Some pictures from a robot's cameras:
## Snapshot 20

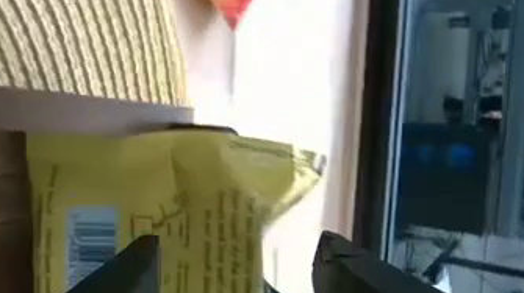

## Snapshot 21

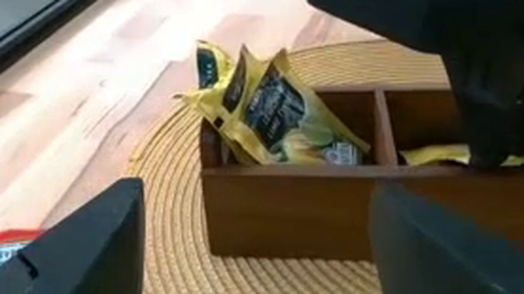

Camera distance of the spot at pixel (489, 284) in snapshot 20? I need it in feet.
11.0

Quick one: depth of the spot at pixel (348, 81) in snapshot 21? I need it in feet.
1.3

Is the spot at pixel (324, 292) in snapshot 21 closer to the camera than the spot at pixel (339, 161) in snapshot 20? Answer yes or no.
yes

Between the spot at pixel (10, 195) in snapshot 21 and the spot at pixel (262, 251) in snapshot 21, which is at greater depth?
spot at pixel (10, 195) in snapshot 21

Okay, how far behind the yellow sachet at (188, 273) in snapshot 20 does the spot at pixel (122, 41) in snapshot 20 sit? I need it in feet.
0.2

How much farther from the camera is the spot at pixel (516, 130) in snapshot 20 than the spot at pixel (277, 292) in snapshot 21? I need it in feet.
7.4

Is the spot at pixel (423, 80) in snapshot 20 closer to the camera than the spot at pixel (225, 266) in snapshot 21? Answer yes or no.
no

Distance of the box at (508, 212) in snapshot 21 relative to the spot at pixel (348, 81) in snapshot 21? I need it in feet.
0.5

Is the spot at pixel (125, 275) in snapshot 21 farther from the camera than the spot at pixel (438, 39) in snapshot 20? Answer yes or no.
no

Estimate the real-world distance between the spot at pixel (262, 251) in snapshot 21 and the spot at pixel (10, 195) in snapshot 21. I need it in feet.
0.5

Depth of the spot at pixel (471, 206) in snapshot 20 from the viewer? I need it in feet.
8.1

